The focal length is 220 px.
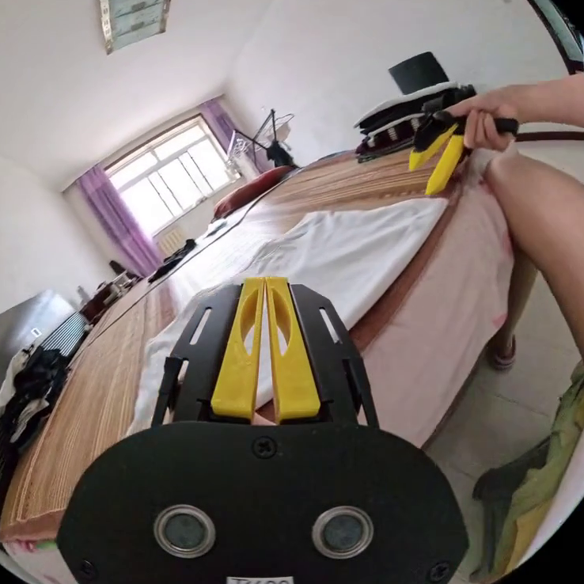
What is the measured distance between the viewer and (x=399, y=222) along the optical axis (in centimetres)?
39.5

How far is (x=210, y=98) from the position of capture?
329.4cm

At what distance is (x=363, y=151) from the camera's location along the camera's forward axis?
804 mm

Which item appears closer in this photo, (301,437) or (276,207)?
(301,437)

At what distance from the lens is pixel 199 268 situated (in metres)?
0.97

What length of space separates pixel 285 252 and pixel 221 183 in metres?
4.37

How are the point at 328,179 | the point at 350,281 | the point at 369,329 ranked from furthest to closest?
the point at 328,179 > the point at 350,281 > the point at 369,329

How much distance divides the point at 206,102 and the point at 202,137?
2.507 ft

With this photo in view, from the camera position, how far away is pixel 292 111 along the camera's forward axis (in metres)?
2.97

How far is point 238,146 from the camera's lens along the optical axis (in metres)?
2.98

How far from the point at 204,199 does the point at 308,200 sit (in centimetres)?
385.4

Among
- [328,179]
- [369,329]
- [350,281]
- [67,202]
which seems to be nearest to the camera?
[369,329]

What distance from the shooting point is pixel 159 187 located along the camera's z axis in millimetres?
3554

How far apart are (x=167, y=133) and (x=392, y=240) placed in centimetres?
488.0

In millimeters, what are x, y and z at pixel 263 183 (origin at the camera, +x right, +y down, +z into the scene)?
(-224, -922, 1751)

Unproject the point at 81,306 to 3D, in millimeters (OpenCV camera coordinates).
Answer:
(-2601, 232, 1994)

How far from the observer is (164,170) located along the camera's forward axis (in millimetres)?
3512

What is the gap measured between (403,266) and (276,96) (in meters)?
4.12

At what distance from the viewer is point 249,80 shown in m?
2.83

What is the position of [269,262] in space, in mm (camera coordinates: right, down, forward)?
(-59, -79, 586)

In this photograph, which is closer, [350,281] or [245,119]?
[350,281]

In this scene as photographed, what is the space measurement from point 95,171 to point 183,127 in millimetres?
1942

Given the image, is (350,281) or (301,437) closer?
(301,437)
